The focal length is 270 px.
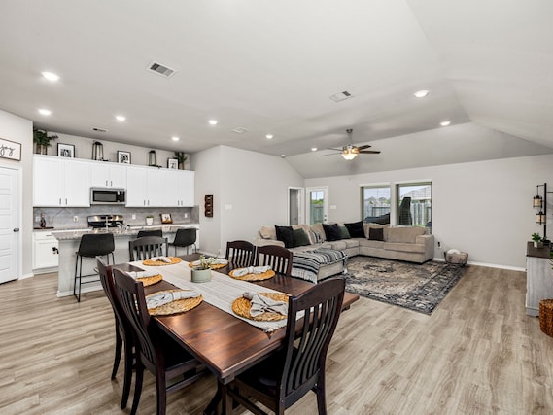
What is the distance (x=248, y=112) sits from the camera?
14.4 feet

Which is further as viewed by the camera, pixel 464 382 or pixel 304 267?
pixel 304 267

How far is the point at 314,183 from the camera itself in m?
9.03

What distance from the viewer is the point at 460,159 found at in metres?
6.27

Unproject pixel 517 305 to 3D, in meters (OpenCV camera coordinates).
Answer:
(3.21, 1.31, 3.68)

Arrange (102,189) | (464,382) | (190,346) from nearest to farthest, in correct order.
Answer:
(190,346)
(464,382)
(102,189)

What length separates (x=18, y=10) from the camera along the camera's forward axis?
6.68ft

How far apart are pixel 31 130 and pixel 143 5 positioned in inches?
176

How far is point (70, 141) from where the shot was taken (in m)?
5.66

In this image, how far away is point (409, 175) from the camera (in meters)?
7.14

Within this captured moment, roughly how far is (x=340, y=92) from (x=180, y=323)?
3428mm

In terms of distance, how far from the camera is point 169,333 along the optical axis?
4.35ft

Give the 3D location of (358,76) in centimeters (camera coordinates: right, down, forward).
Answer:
(96, -155, 318)

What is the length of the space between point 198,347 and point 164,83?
324cm

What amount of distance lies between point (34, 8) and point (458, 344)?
4.73 metres

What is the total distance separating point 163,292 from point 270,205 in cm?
607

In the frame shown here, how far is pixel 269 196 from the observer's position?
7.77m

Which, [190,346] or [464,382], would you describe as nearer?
[190,346]

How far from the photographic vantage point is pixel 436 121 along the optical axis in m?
4.98

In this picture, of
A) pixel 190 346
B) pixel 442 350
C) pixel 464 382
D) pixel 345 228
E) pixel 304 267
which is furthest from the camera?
pixel 345 228

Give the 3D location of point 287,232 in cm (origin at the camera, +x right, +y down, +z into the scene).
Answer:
(21, 54, 572)

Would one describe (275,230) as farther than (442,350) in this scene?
Yes

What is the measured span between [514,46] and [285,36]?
5.79 ft
